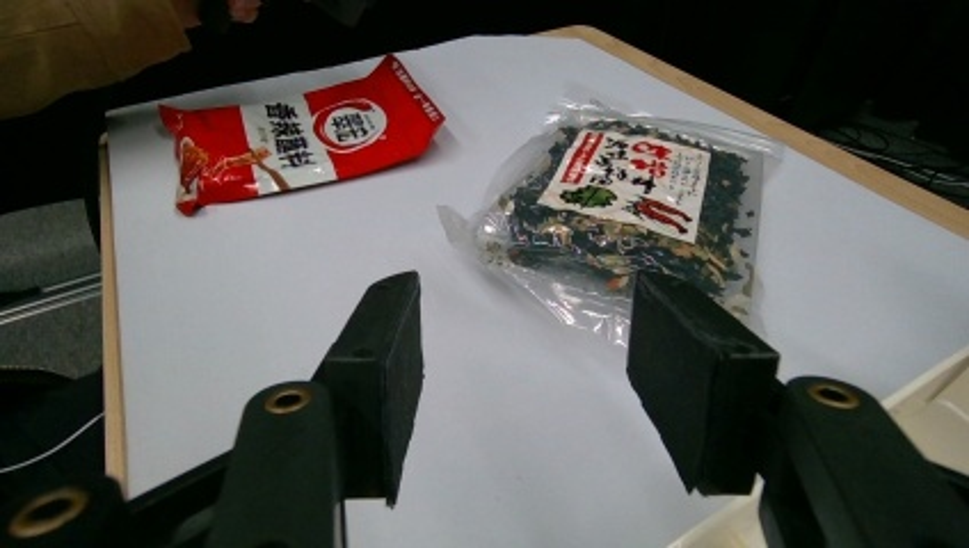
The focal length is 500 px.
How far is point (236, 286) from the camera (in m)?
0.306
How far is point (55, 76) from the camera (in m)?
0.378
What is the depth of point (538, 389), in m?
0.254
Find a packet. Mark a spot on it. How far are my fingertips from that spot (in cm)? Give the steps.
Where the fingertips would meet: pixel (523, 303), depth ≈ 11.2 cm
Packet: pixel (325, 135), depth ≈ 42.2 cm
Forward = object depth − fingertip depth = 42.2 − 11.2 = 31.0 cm
Right of the fingertips ≈ -14.3 cm
Down from the fingertips ≈ -12.4 cm
Straight-line distance = √(forward² + right² + down²) = √(31.0² + (-14.3)² + (-12.4)²) = 36.3 cm
